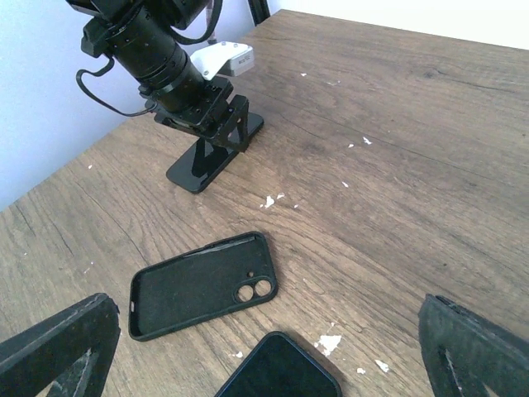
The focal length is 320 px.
Q1. Tell me the sideways distance I'd have to cover to line up with the black phone case at column 188, row 289. (Unit: millimetres)
A1. left: 80 mm

Q2. Distance from the jaw tips to the black phone case at column 188, row 289 along the approach axis in millimetres?
A2. 184 mm

